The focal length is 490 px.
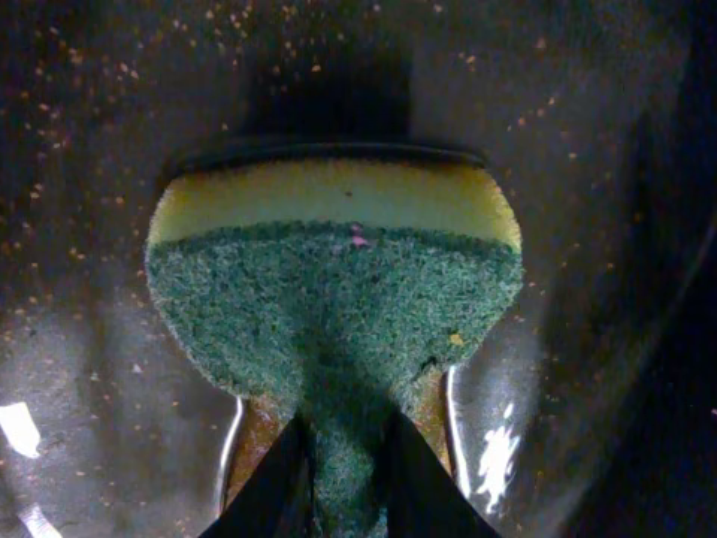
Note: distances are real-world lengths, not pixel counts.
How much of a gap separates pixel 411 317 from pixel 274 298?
0.023m

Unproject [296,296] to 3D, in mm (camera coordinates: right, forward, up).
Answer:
(-10, 79, -5)

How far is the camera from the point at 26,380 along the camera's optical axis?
0.109 m

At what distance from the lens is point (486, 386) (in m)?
0.116

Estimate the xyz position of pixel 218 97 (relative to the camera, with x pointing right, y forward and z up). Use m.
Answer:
(-0.026, 0.089, 0.032)

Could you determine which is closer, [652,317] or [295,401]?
[295,401]

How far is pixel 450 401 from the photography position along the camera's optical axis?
116mm

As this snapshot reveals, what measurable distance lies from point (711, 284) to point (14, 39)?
0.150 metres

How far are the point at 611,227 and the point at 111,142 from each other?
0.103 metres

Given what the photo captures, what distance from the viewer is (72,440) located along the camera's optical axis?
115 mm

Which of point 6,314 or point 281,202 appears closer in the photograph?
point 281,202

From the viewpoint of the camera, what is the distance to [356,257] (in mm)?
75

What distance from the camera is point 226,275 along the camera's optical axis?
0.079 meters

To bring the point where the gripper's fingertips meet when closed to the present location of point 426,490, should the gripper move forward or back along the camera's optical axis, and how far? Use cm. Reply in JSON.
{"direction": "back", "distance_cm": 2.8}

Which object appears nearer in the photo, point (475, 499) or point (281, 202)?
point (281, 202)

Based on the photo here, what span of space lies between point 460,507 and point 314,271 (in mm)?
39

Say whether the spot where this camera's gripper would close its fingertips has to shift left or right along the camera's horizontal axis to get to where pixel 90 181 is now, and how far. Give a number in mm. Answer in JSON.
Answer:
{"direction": "left", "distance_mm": 51}

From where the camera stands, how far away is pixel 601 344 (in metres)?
0.113

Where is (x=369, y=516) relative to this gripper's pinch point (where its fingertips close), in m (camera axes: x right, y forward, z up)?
(0.004, 0.000, -0.015)

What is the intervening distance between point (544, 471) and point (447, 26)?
109mm

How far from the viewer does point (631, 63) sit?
0.092 meters

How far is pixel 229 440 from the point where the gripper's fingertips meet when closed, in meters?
0.037

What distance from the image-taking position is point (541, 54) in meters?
0.091

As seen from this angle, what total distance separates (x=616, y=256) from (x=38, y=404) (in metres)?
0.136

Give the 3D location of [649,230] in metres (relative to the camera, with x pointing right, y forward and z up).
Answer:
(0.063, 0.104, 0.008)
